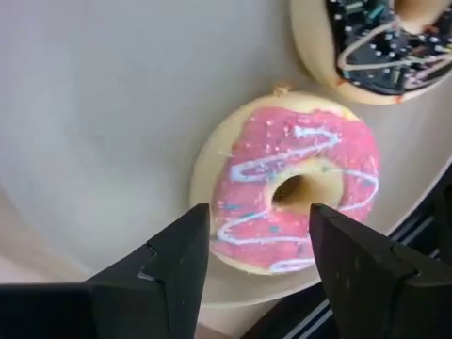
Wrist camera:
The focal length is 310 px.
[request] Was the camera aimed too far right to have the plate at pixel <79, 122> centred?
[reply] Yes.
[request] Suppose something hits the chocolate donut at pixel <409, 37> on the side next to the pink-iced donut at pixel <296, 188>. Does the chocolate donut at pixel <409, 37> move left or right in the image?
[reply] Right.
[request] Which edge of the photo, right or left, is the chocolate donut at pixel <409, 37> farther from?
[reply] Left.
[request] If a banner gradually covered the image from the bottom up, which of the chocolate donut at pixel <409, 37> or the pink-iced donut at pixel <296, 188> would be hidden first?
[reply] The pink-iced donut.
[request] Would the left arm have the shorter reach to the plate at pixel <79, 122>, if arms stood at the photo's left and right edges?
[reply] Yes.
